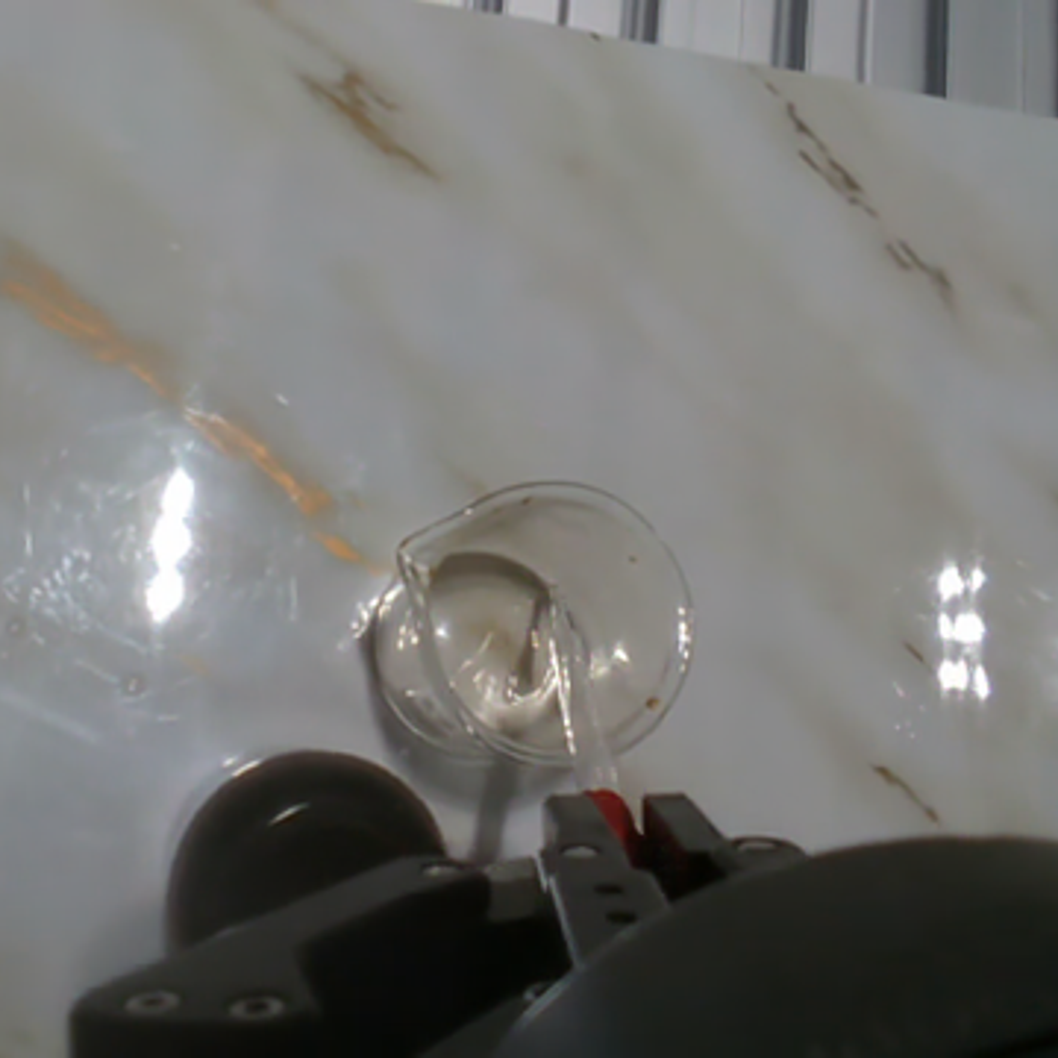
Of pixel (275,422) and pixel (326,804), pixel (275,422) is lower.
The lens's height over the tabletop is 32.9 cm.
